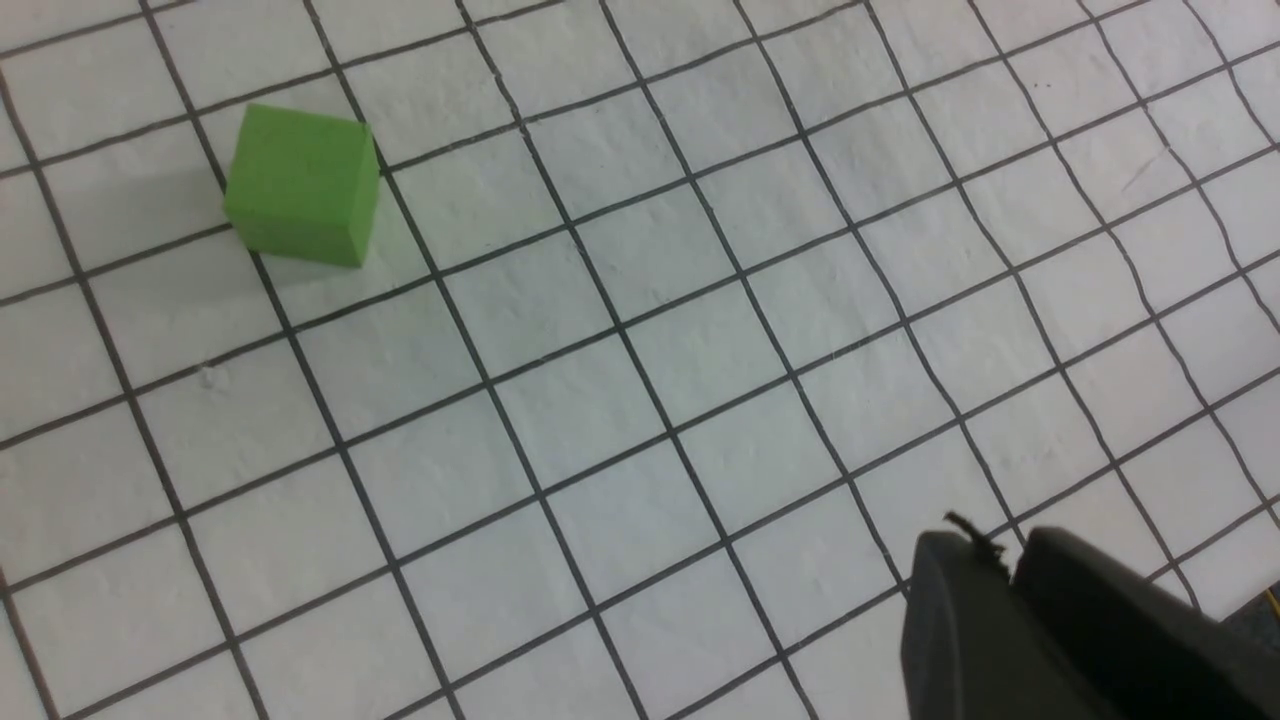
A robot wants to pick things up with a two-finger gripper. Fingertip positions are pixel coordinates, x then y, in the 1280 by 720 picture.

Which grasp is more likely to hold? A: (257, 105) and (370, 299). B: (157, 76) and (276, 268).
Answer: A

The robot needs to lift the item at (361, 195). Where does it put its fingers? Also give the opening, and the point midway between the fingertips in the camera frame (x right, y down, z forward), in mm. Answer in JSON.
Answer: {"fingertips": [[215, 185], [409, 220]], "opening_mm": 58, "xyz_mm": [-103, -53, 283]}

